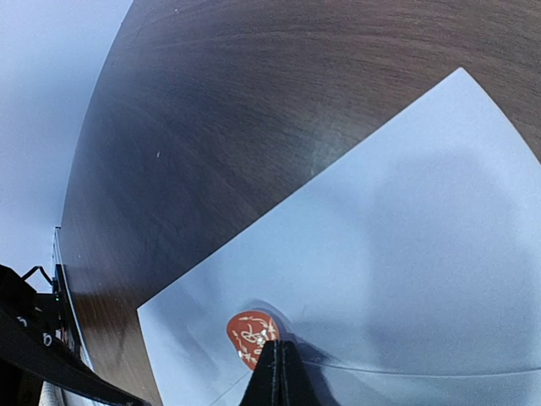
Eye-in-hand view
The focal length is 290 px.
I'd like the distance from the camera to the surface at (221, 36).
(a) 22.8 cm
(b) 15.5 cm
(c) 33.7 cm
b
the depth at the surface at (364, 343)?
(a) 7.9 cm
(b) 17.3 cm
a
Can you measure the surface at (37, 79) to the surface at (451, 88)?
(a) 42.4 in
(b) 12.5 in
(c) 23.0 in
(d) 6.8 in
c
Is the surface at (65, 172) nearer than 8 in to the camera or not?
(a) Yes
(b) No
b
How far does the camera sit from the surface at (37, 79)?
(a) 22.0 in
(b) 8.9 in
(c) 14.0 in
c
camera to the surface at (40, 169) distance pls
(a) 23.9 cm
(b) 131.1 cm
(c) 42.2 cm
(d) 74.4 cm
c
